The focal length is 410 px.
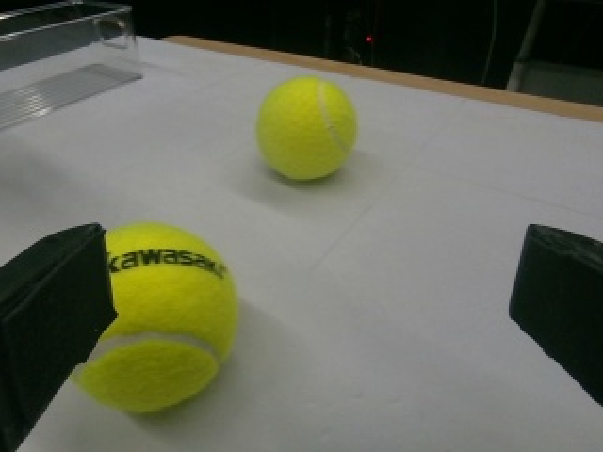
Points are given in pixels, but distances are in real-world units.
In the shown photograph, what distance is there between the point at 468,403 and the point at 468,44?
1590 mm

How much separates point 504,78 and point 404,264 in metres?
1.492

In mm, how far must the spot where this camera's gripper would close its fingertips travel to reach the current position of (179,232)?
54

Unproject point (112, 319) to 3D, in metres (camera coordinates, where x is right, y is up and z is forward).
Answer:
(-0.042, -0.021, 0.087)

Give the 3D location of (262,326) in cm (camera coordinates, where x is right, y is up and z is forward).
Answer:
(-1.8, -4.6, 18.4)

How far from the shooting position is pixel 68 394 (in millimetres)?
154

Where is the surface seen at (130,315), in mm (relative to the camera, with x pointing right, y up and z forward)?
(-51, -27, 119)

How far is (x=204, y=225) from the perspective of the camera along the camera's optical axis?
0.794ft

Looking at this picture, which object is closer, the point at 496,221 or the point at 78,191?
the point at 496,221

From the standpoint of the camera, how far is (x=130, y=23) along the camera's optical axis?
1.367 ft

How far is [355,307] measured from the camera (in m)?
0.194

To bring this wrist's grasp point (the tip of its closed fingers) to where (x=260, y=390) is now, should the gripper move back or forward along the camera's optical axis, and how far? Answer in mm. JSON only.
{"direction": "forward", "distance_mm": 47}

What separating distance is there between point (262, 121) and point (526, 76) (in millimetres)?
1463

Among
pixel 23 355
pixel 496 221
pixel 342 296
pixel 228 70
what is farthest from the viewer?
pixel 228 70

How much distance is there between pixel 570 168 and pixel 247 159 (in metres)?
0.227

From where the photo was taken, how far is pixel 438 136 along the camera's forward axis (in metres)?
0.333

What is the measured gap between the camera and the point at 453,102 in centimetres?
38.7

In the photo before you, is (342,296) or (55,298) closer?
(55,298)

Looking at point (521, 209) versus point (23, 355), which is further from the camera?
point (521, 209)

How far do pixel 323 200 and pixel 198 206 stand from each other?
7.9 centimetres

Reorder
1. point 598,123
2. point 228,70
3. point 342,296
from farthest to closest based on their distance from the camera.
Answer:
point 228,70 > point 598,123 > point 342,296

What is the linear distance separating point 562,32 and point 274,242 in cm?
148.2

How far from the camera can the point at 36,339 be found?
62mm

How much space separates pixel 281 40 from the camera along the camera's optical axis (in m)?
1.425

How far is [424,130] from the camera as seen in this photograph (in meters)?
0.341

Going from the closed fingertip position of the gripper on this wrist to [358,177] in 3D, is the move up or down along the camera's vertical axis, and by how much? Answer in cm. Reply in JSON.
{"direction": "up", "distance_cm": 4.2}

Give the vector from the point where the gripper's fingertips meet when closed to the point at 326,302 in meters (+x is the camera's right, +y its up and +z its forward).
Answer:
(0.010, -0.028, 0.084)
